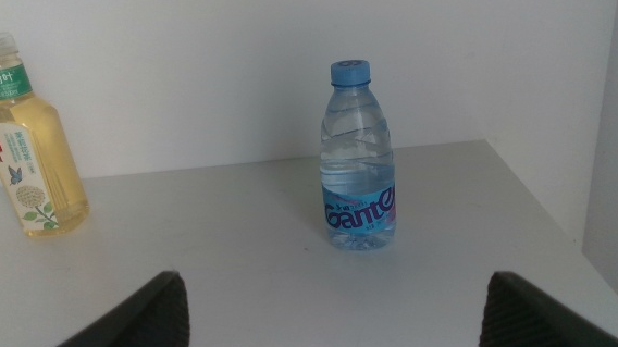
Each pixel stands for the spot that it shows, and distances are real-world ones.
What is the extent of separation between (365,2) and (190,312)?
15.02 inches

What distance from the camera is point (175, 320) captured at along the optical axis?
0.352 ft

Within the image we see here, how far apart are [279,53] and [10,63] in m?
0.276

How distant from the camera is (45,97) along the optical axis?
611 mm

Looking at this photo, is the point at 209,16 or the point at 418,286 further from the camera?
the point at 209,16

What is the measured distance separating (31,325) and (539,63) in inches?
23.20

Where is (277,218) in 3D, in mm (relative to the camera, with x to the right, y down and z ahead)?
(-32, 46, 507)

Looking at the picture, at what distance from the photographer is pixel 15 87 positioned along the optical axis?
47.0 centimetres

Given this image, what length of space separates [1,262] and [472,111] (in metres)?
0.548

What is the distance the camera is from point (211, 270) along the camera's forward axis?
434 millimetres

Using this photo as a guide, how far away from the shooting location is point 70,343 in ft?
0.270

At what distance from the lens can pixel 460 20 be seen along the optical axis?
56.8 cm

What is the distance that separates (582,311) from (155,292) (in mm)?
341

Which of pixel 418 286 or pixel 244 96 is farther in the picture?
pixel 244 96

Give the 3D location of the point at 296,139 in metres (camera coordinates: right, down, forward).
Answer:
(-0.016, -0.044, 0.639)

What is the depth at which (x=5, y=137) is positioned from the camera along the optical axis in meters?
0.476

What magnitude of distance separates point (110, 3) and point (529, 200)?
0.499m

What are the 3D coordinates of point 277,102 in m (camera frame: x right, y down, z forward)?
(-0.039, -0.088, 0.614)

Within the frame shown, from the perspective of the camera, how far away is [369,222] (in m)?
0.421

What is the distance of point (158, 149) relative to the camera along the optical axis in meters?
0.643

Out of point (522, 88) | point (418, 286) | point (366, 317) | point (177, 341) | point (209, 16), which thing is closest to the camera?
point (177, 341)

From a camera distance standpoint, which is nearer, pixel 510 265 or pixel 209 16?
pixel 510 265

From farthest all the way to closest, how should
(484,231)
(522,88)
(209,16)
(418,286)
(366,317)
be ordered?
(522,88) > (209,16) > (484,231) > (418,286) > (366,317)
